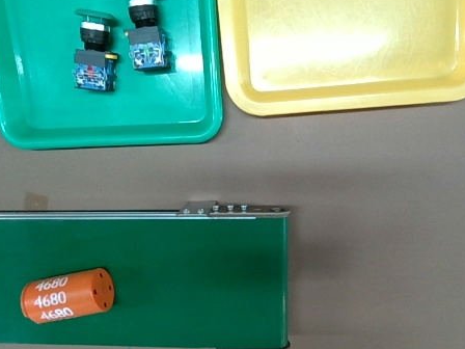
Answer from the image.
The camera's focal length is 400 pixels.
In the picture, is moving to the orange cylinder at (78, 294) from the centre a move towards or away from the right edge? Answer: Away from.
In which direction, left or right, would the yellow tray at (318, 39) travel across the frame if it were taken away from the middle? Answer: Right.
